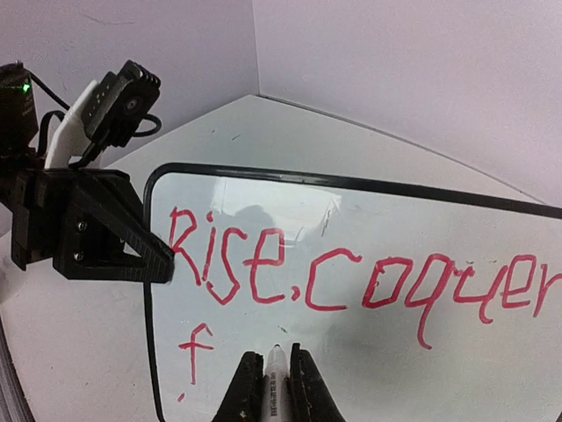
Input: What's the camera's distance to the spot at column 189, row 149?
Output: It's about 22.0 in away.
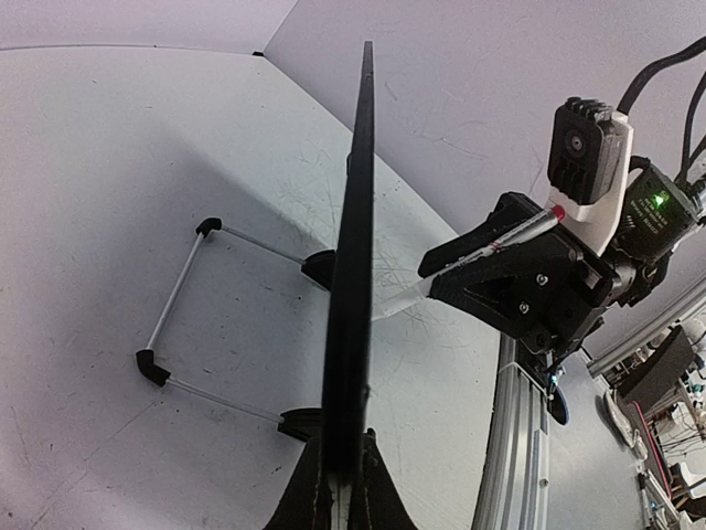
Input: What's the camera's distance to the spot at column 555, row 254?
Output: It's about 7.0 in away.
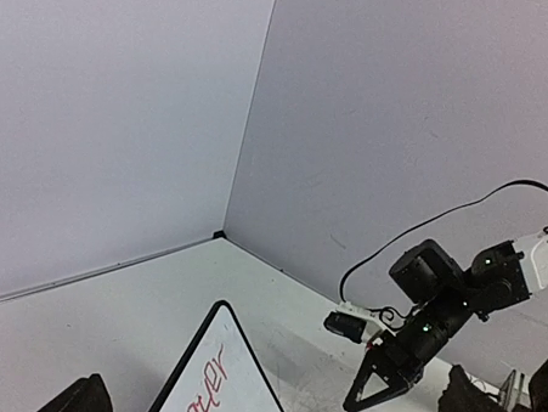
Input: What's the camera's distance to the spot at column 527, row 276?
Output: It's about 15.8 in away.
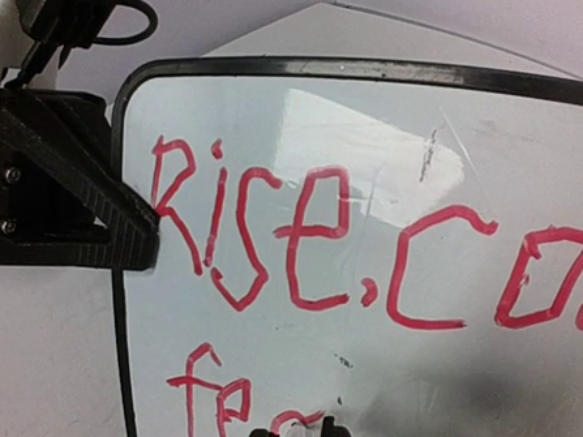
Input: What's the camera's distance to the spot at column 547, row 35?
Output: It's about 18.9 in away.
